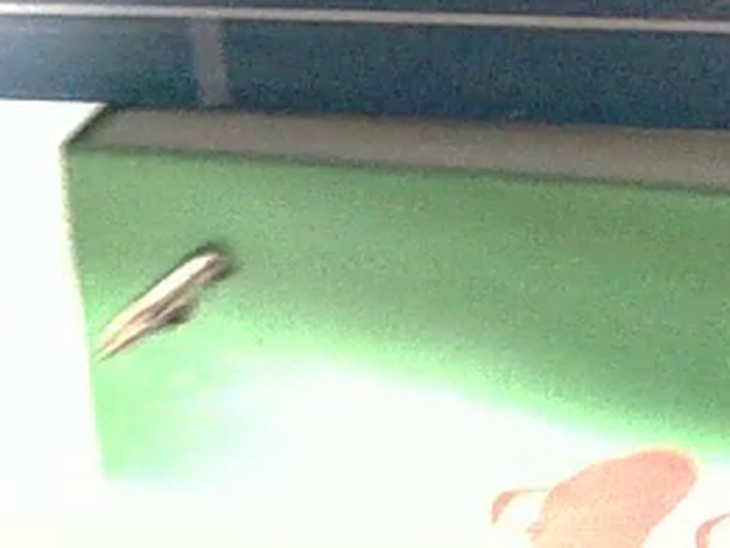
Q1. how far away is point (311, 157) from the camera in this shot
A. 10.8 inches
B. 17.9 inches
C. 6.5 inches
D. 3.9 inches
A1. D. 3.9 inches

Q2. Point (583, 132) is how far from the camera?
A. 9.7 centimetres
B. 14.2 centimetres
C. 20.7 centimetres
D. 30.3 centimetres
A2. A. 9.7 centimetres

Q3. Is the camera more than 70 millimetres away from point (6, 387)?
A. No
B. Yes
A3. B. Yes

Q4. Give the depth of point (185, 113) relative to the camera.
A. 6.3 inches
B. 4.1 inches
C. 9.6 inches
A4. B. 4.1 inches

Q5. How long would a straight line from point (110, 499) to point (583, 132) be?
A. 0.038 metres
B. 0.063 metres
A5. B. 0.063 metres

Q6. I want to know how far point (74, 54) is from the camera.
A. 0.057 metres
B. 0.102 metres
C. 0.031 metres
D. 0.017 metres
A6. B. 0.102 metres

